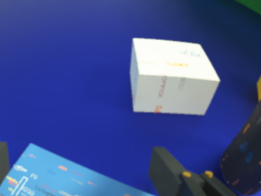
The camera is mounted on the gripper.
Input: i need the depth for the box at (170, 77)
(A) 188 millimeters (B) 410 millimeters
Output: (A)
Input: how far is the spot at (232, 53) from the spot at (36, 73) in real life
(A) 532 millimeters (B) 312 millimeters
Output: (B)
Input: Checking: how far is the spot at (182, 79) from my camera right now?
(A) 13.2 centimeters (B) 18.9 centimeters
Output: (B)
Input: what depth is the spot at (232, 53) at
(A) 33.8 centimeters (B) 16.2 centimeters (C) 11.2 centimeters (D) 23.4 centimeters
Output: (A)
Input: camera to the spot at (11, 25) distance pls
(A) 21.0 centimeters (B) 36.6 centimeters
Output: (B)
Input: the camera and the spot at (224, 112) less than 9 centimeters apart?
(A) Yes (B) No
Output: (B)
